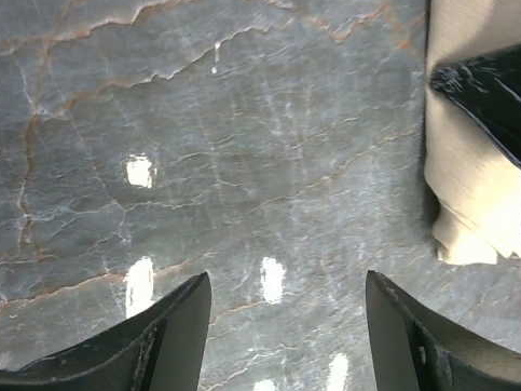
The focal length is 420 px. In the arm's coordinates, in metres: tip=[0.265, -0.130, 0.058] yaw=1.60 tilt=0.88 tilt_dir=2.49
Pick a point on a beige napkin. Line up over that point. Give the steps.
Beige napkin: pixel (483, 11)
Going straight down, the gripper lands at: (218, 251)
Offset right in the image ≈ 0.150 m
Offset up in the image ≈ 0.116 m
Image right, in the arm's axes = (cos(yaw), sin(yaw)) = (cos(1.60), sin(1.60)) = (-0.029, 1.000)
Image up, in the arm's axes = (-sin(yaw), cos(yaw)) = (-1.000, -0.029)
Move = offset right * image right + offset up * image up = 0.150 * (-0.029, 1.000) + 0.116 * (-1.000, -0.029) = (-0.120, 0.147) m
Target = tip + move = (0.265, -0.130) + (-0.120, 0.147) = (0.145, 0.017) m
Length of the move = sqrt((-0.120)^2 + 0.147^2) = 0.190 m
Lined up before moving (within 0.02 m)? 0.190 >= 0.02, so no
